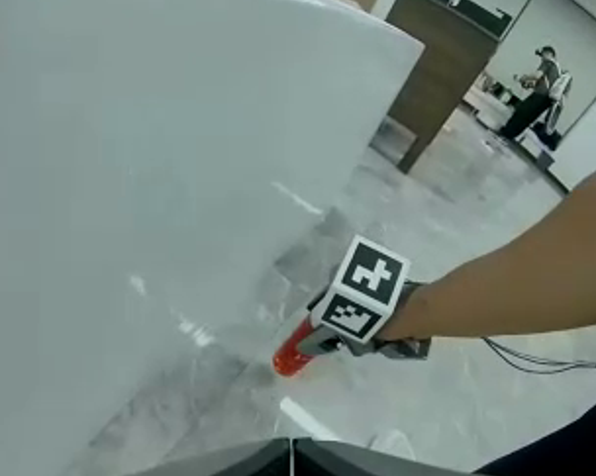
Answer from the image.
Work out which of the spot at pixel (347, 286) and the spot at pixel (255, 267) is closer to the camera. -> The spot at pixel (347, 286).
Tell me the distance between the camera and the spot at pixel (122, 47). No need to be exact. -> ~128 millimeters.
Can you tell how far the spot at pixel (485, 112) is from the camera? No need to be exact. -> ~4104 millimeters.
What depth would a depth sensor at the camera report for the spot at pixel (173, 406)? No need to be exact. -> ~453 millimeters.
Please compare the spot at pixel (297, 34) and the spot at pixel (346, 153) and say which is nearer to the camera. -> The spot at pixel (297, 34).
